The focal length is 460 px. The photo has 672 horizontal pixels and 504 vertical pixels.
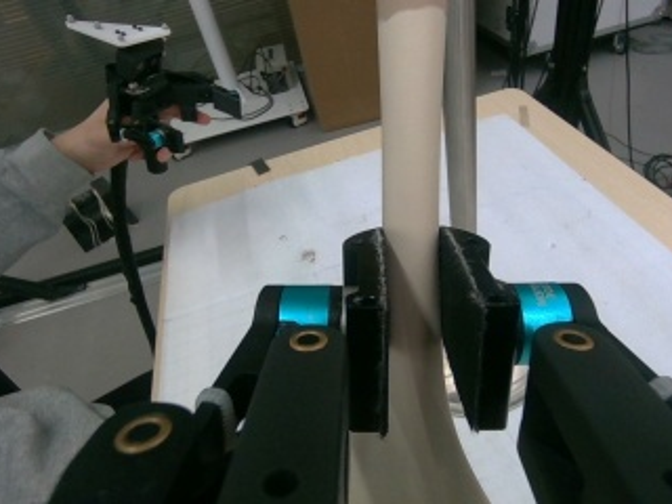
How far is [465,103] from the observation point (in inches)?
9.58

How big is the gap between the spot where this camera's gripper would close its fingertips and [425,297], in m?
0.008

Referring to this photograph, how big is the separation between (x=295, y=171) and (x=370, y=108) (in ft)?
5.00

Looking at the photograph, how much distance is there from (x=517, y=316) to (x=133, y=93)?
0.49m

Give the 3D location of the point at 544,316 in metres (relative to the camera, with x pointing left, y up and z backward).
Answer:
(-0.037, -0.011, -0.078)

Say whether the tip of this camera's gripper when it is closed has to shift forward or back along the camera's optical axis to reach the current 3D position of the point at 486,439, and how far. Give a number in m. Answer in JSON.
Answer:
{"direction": "forward", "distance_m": 0.221}

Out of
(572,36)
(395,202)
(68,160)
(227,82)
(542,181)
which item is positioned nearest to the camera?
(395,202)

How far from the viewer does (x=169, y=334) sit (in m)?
0.49

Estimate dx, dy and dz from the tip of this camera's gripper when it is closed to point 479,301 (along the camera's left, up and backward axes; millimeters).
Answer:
(-8, -2, 35)

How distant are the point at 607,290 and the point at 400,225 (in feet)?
1.23

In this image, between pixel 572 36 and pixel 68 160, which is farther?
pixel 572 36

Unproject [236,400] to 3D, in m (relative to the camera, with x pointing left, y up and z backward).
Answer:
(0.015, -0.023, -0.071)

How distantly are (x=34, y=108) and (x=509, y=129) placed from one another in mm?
2535

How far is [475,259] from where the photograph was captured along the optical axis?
0.300 ft

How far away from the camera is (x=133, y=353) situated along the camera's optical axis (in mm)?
1358

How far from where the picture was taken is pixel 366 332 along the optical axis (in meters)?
0.08

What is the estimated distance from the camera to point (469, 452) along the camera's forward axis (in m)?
0.33

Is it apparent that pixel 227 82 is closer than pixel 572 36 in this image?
No

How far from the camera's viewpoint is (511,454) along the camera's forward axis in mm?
321

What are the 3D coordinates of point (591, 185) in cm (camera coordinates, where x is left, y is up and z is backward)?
(-29.4, 7.6, -50.6)

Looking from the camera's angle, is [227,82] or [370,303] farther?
[227,82]

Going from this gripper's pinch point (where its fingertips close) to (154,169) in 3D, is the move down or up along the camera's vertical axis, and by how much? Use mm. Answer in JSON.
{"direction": "up", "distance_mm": 94}

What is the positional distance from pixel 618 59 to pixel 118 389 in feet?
7.69

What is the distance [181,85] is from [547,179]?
43.1 cm

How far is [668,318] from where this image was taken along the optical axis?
1.205 feet

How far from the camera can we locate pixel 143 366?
131.6 cm

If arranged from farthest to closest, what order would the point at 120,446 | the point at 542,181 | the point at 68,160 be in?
1. the point at 542,181
2. the point at 68,160
3. the point at 120,446
